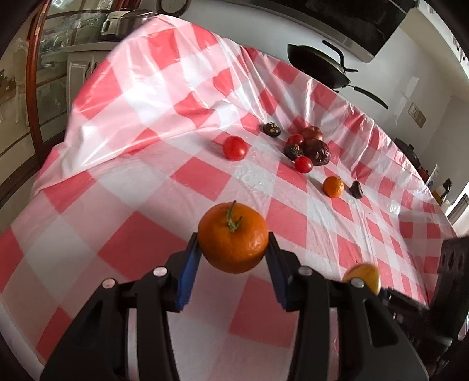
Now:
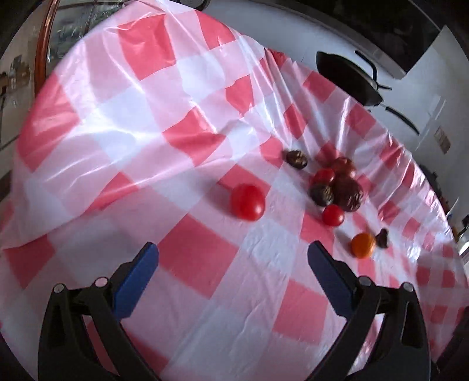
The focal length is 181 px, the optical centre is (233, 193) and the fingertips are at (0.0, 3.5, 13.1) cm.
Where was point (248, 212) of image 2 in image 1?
[235, 153]
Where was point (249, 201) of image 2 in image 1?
[235, 146]
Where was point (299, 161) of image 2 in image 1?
[273, 130]
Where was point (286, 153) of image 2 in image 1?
[262, 126]
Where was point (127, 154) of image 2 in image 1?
[152, 116]
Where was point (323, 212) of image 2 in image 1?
[295, 162]
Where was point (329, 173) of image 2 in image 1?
[299, 136]
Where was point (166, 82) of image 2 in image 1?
[174, 73]
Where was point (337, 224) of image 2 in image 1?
[307, 170]
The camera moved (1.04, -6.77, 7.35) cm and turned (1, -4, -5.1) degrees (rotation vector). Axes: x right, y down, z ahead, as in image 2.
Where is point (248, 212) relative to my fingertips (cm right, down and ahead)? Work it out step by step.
Same point in image 1: (235, 153)
Lens distortion: small
With the camera's turn undone = (235, 153) rotated by (-1, 4, 5.1) degrees = (251, 157)
Parallax in y = 157 - 212 = -55 px
Pixels from centre = 157 - 193 = -36 px
Depth = (focal length * move down - pixels from centre * move ahead) / parallax = (181 * (-6.77) - (-36) * 7.35) / (-55) = (-1225.37 - (-264.6)) / (-55) = -960.77 / (-55) = 17.5 cm
Right of the camera = (x - centre x) * depth / focal length = (248 - 233) * 17.5 / 181 = 1.5 cm
Down from the camera = (y - centre y) * depth / focal length = (212 - 193) * 17.5 / 181 = 1.8 cm
From the fingertips = (right, down, depth) - fingertips = (1.5, 1.8, 17.5) - (0.0, 3.5, 13.1) = (1.5, -1.7, 4.4) cm
Is that point where the fingertips would close? no
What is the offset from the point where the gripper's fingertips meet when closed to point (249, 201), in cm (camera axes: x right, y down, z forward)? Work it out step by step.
Same point in image 1: (235, 146)
Lens distortion: small
With the camera's turn undone = (235, 146) rotated by (-1, 4, 5.1) degrees = (252, 150)
Parallax in y = 150 - 201 = -51 px
Pixels from centre = 150 - 193 = -43 px
Depth = (focal length * move down - pixels from centre * move ahead) / parallax = (181 * (-6.77) - (-43) * 7.35) / (-51) = (-1225.37 - (-316.05)) / (-51) = -909.32 / (-51) = 17.8 cm
Right of the camera = (x - centre x) * depth / focal length = (249 - 233) * 17.8 / 181 = 1.6 cm
Down from the camera = (y - centre y) * depth / focal length = (201 - 193) * 17.8 / 181 = 0.8 cm
From the fingertips = (right, down, depth) - fingertips = (1.6, 0.8, 17.8) - (0.0, 3.5, 13.1) = (1.6, -2.7, 4.7) cm
Is that point where the fingertips would close? no
